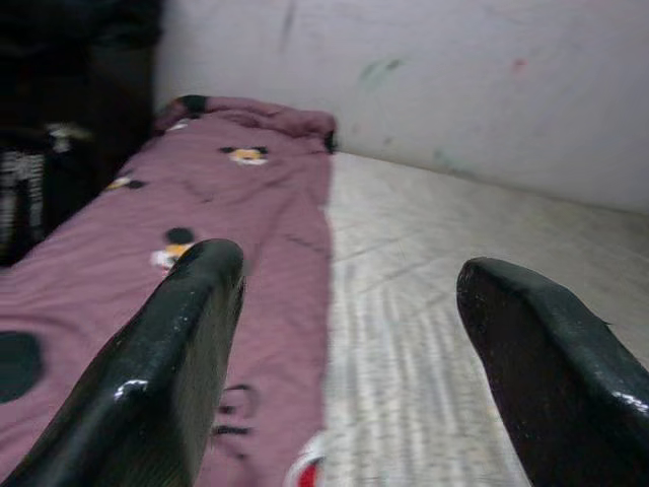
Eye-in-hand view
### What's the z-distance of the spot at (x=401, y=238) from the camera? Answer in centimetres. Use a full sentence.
Measured from the camera, the spot at (x=401, y=238) is 95.4 cm away.

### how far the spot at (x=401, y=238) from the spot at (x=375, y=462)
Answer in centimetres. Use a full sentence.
The segment joining the spot at (x=401, y=238) and the spot at (x=375, y=462) has a length of 55.6 cm.

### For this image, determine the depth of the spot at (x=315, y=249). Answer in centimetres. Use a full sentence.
The z-distance from the camera to the spot at (x=315, y=249) is 80.2 cm.

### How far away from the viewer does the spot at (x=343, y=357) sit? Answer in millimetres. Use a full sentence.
The estimated depth of the spot at (x=343, y=357) from the camera is 609 mm.

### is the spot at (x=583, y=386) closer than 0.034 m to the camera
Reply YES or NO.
NO

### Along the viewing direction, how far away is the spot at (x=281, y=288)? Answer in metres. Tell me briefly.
The spot at (x=281, y=288) is at a depth of 0.663 m.

